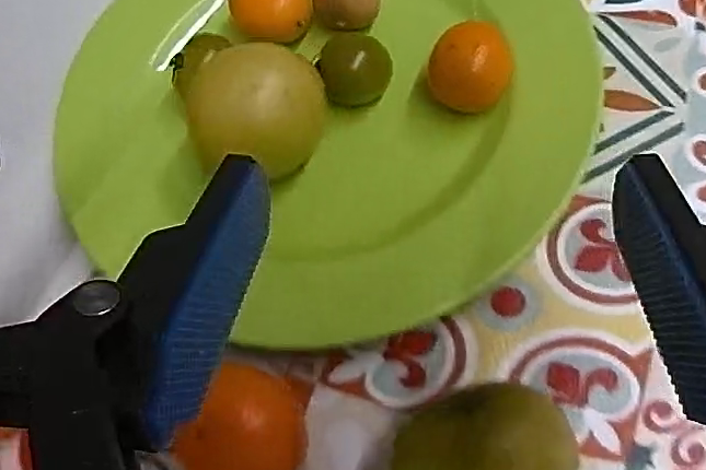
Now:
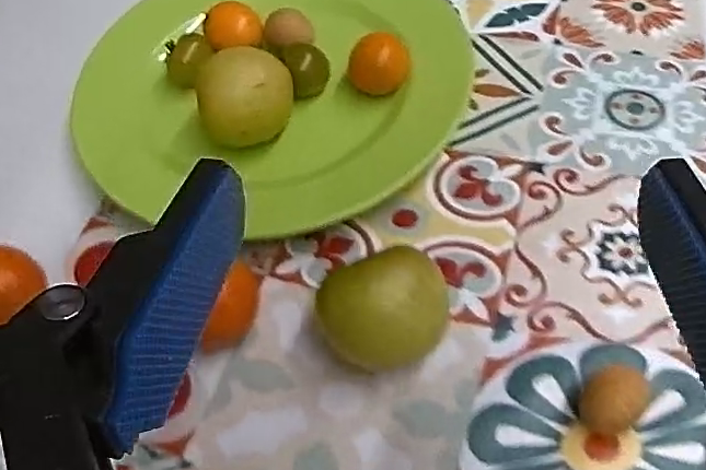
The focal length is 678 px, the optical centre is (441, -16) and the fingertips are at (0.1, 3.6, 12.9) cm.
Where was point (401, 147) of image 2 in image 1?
[506, 197]
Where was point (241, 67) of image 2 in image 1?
[250, 75]
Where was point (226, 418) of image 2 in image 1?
out of view
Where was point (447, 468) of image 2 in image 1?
out of view
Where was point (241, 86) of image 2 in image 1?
[250, 102]
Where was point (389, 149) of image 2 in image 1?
[489, 199]
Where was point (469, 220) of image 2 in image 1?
[595, 303]
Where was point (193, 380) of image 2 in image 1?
out of view
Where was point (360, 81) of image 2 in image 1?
[444, 93]
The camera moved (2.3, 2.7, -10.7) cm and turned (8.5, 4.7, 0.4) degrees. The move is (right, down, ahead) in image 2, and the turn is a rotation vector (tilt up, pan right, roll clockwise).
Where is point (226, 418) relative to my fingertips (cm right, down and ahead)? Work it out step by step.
In image 1: out of view, so can't triangulate
Depth: about 21.2 cm
Right of the camera: about -8.3 cm
Down from the camera: about 16.7 cm
Offset = (right, down, depth) - fingertips = (-8.3, 16.7, 21.2) - (0.1, 3.6, 12.9) = (-8.4, 13.1, 8.3) cm
Would the fingertips close on that exact spot? no
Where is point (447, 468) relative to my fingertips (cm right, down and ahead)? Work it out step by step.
In image 1: out of view, so can't triangulate
Depth: about 19.8 cm
Right of the camera: about 0.2 cm
Down from the camera: about 17.4 cm
Offset = (right, down, depth) - fingertips = (0.2, 17.4, 19.8) - (0.1, 3.6, 12.9) = (0.1, 13.8, 6.9) cm
Would the fingertips close on that exact spot? no
